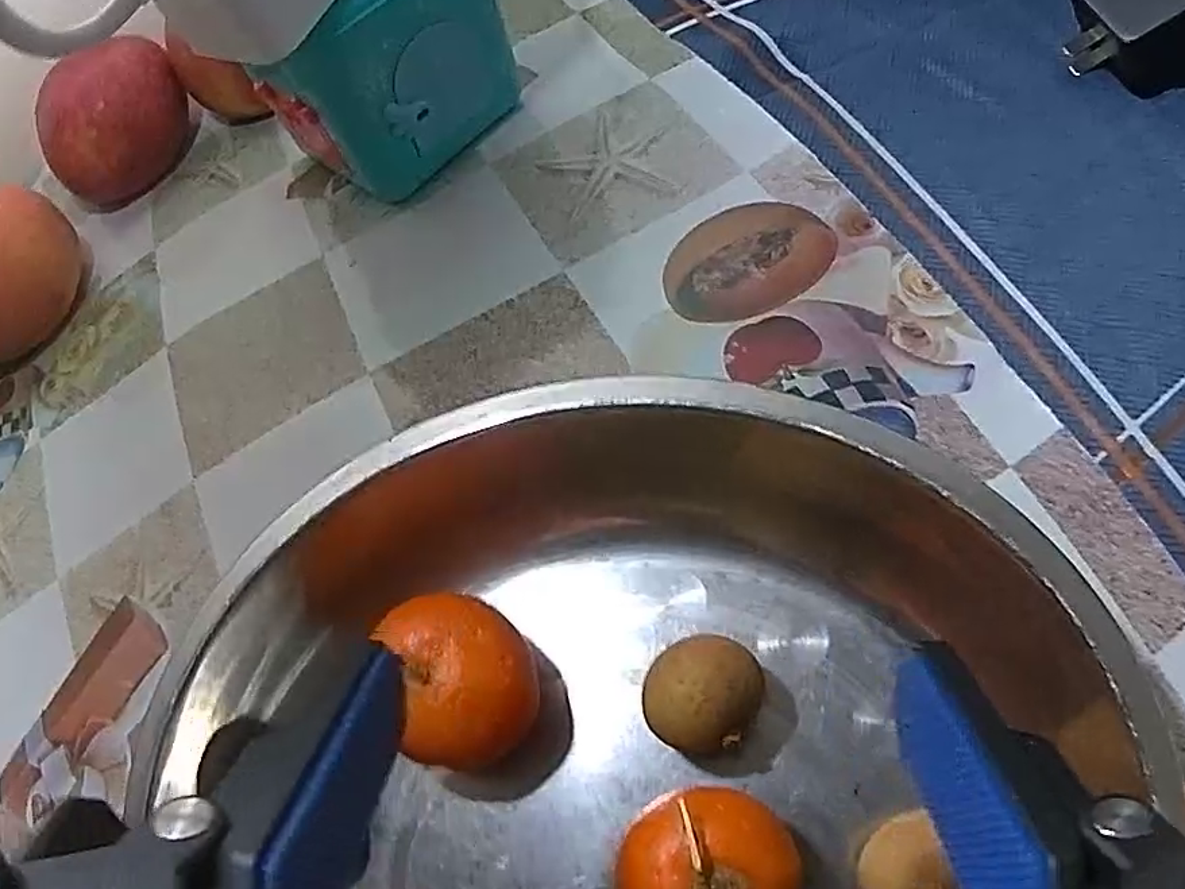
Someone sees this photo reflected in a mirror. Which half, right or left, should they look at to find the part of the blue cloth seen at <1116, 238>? Left
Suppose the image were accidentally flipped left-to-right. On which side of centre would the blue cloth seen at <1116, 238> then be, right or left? Left
